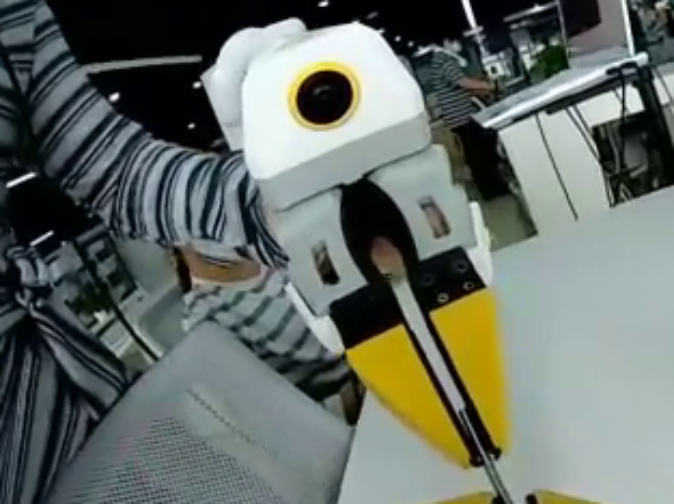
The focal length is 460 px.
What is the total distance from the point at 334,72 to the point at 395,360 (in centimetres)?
10.5

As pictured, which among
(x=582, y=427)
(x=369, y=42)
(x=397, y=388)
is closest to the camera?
(x=397, y=388)

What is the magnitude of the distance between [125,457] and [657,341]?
378 mm

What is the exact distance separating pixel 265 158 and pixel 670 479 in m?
0.246

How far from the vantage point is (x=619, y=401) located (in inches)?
9.22

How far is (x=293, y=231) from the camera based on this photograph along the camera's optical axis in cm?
19.0

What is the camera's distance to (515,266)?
49.9 cm

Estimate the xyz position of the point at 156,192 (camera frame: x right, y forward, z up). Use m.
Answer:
(-0.155, 0.361, 0.050)

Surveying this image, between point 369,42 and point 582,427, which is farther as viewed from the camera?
point 582,427

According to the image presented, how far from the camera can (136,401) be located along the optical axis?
11.63 inches

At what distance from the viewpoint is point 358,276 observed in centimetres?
15.9

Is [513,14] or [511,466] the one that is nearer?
[511,466]

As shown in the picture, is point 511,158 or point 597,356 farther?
point 511,158

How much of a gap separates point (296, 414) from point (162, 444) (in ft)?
0.406

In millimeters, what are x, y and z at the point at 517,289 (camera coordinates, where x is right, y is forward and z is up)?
(186, 445, -39)

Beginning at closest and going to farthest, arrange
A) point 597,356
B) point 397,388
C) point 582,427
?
point 397,388 → point 582,427 → point 597,356

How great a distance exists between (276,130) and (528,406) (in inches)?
9.51

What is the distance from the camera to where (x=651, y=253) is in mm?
365

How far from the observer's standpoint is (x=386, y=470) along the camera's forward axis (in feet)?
0.989

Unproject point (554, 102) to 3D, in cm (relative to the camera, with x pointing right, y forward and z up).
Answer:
(28.2, 55.0, 21.3)

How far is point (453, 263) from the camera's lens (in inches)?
5.84

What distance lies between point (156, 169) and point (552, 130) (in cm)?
189.6

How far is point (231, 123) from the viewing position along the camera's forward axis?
20.0cm
